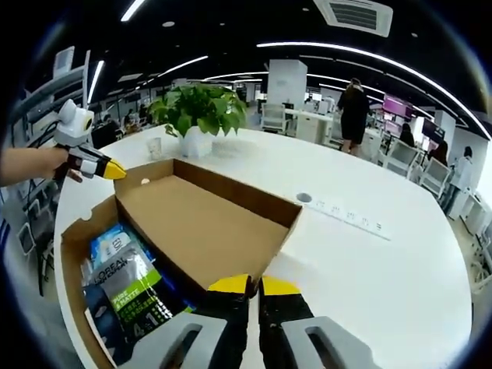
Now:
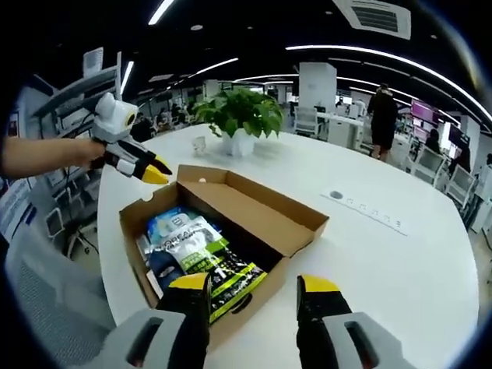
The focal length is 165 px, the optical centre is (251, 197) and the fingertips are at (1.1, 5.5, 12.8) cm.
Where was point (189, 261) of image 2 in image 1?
[119, 301]
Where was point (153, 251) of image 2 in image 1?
[89, 283]
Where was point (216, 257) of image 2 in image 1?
[154, 292]
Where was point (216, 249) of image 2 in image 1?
[154, 281]
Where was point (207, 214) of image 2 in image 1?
[141, 236]
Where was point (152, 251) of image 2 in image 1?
[88, 284]
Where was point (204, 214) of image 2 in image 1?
[139, 235]
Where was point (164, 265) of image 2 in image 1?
[98, 304]
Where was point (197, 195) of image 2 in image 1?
[130, 212]
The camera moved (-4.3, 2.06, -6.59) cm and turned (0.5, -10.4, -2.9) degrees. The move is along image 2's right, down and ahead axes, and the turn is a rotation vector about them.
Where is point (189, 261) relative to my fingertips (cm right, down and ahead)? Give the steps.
Same point in image 1: (119, 301)
Lens distortion: too large to triangulate
Depth ~ 19.7 cm
Right of the camera ~ -8.3 cm
Down from the camera ~ 8.5 cm
Offset = (right, down, depth) - fingertips = (-8.3, 8.5, 19.7) - (1.1, 5.5, 12.8) = (-9.4, 3.0, 6.9) cm
Is that point where the fingertips would close? no
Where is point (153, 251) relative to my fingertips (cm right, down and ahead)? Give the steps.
Same point in image 1: (89, 283)
Lens distortion: too large to triangulate
Depth ~ 21.2 cm
Right of the camera ~ -15.0 cm
Down from the camera ~ 8.2 cm
Offset = (right, down, depth) - fingertips = (-15.0, 8.2, 21.2) - (1.1, 5.5, 12.8) = (-16.1, 2.7, 8.4) cm
Is that point where the fingertips would close? no
